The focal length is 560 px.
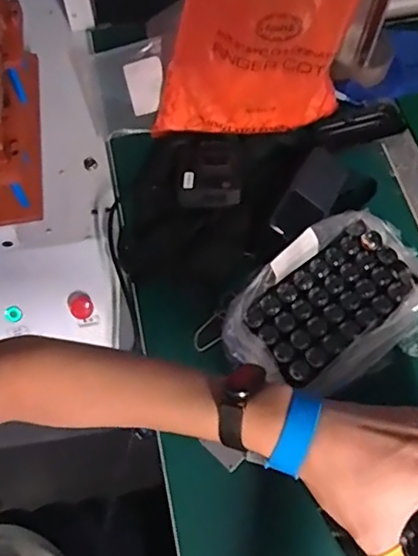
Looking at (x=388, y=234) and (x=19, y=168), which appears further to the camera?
(x=388, y=234)

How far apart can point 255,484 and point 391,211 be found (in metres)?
0.349

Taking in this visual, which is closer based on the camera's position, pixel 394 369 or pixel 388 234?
pixel 394 369

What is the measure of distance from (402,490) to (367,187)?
40.3 centimetres

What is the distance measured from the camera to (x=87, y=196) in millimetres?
706

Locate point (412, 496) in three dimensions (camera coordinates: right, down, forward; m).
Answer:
(0.121, 0.131, 0.350)

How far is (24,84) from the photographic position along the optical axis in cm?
66.3

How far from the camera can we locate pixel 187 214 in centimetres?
66.0

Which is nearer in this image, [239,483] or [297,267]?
[239,483]

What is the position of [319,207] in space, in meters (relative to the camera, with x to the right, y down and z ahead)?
(0.124, -0.081, 0.638)

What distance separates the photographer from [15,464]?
112.1cm

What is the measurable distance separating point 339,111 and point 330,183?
0.478 feet

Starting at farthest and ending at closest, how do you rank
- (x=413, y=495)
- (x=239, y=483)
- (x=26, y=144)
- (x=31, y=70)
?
(x=31, y=70) > (x=26, y=144) > (x=239, y=483) > (x=413, y=495)

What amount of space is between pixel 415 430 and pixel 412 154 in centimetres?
44.0

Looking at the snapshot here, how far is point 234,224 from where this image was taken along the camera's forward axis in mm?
648

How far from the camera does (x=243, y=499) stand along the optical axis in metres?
0.553

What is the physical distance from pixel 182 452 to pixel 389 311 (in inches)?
10.12

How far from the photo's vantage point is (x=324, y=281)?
61.3 cm

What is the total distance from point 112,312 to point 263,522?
0.303m

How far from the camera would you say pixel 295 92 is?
2.182 ft

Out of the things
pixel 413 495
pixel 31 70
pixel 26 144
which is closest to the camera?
pixel 413 495

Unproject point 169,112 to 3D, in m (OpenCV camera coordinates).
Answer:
(-0.051, -0.212, 0.703)

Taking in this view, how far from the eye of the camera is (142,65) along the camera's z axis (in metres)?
0.718
